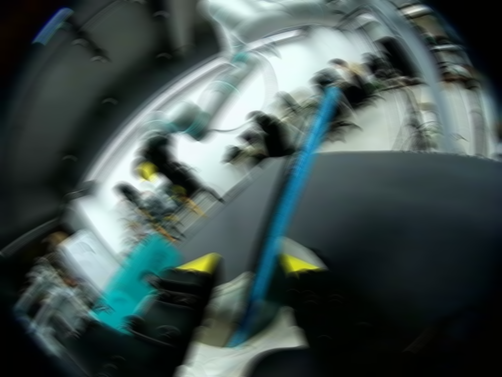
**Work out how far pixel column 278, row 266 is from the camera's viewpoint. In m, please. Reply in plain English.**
The camera sees pixel column 278, row 266 at a depth of 0.10m.

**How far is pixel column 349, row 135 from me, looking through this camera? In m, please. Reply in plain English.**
The camera depth at pixel column 349, row 135 is 2.29m.

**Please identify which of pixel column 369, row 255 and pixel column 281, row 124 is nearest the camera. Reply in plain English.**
Looking at pixel column 369, row 255 and pixel column 281, row 124, what sits nearer the lens is pixel column 369, row 255.

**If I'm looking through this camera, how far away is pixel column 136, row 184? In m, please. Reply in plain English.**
Measured from the camera, pixel column 136, row 184 is 2.75m away.

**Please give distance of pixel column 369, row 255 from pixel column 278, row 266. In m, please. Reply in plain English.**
Pixel column 369, row 255 and pixel column 278, row 266 are 0.15m apart.

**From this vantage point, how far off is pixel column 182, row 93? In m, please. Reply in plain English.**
Judging by eye, pixel column 182, row 93 is 2.66m from the camera.

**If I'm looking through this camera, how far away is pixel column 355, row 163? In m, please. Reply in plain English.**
The depth of pixel column 355, row 163 is 0.34m.

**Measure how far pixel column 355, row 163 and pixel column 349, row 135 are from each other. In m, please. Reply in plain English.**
A straight line from pixel column 355, row 163 to pixel column 349, row 135 would be 2.56m long.

